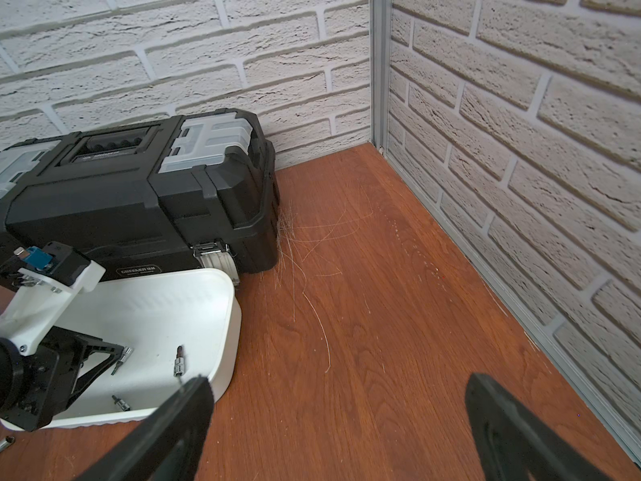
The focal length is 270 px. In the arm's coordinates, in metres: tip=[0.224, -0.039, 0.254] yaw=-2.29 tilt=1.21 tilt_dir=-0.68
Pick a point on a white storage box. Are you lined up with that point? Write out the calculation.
White storage box: pixel (161, 311)
Going straight down, the gripper lands at: (364, 467)
Error right in the image ~ -0.289 m
Error up in the image ~ 0.166 m
Image right, in the arm's axes = (cos(yaw), sin(yaw)) = (cos(-2.29), sin(-2.29)) = (-0.659, -0.752)
Image up, in the arm's axes = (-sin(yaw), cos(yaw)) = (0.752, -0.659)
Move = error right * image right + error up * image up = -0.289 * (-0.659, -0.752) + 0.166 * (0.752, -0.659) = (0.315, 0.108) m
Target = tip + move = (0.224, -0.039) + (0.315, 0.108) = (0.539, 0.069) m
Distance to move = sqrt(0.315**2 + 0.108**2) = 0.333 m
Lined up (within 0.02 m)? 0.333 >= 0.02, so no
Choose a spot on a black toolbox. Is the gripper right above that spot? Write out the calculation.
Black toolbox: pixel (159, 195)
Going straight down, the gripper lands at: (364, 467)
Error right in the image ~ -0.224 m
Error up in the image ~ 0.219 m
Image right, in the arm's axes = (cos(yaw), sin(yaw)) = (cos(-2.29), sin(-2.29)) = (-0.659, -0.752)
Image up, in the arm's axes = (-sin(yaw), cos(yaw)) = (0.752, -0.659)
Move = error right * image right + error up * image up = -0.224 * (-0.659, -0.752) + 0.219 * (0.752, -0.659) = (0.312, 0.024) m
Target = tip + move = (0.224, -0.039) + (0.312, 0.024) = (0.536, -0.015) m
Distance to move = sqrt(0.312**2 + 0.024**2) = 0.313 m
Lined up (within 0.02 m)? 0.313 >= 0.02, so no
